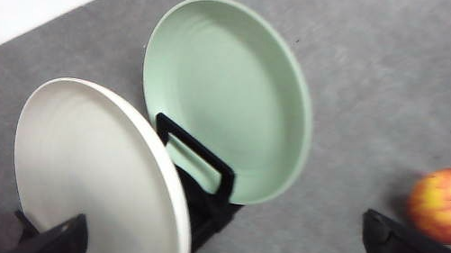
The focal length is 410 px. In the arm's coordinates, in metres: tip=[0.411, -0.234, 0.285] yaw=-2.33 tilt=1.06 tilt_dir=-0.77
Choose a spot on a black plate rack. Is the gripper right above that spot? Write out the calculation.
Black plate rack: pixel (201, 186)
Spot straight below the gripper: below the image
Gap right in the image ~ -0.022 m
Gap up in the image ~ 0.174 m
Image right, in the arm's axes = (cos(yaw), sin(yaw)) = (cos(-2.33), sin(-2.33)) = (-0.688, -0.725)
Image up, in the arm's axes = (-sin(yaw), cos(yaw)) = (0.725, -0.688)
Move = gap right * image right + gap up * image up = -0.022 * (-0.688, -0.725) + 0.174 * (0.725, -0.688) = (0.141, -0.104) m
Target = tip + move = (0.411, -0.234) + (0.141, -0.104) = (0.552, -0.338) m
Length of the move = sqrt(0.141**2 + (-0.104)**2) = 0.175 m
Lined up (within 0.02 m)? 0.175 >= 0.02, so no
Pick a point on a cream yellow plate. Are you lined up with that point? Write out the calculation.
Cream yellow plate: pixel (98, 196)
Spot straight below the gripper: below the image
Gap right in the image ~ -0.104 m
Gap up in the image ~ 0.121 m
Image right, in the arm's axes = (cos(yaw), sin(yaw)) = (cos(-2.33), sin(-2.33)) = (-0.688, -0.725)
Image up, in the arm's axes = (-sin(yaw), cos(yaw)) = (0.725, -0.688)
Move = gap right * image right + gap up * image up = -0.104 * (-0.688, -0.725) + 0.121 * (0.725, -0.688) = (0.159, -0.008) m
Target = tip + move = (0.411, -0.234) + (0.159, -0.008) = (0.570, -0.242) m
Length of the move = sqrt(0.159**2 + (-0.008)**2) = 0.159 m
Lined up (within 0.02 m)? 0.159 >= 0.02, so no
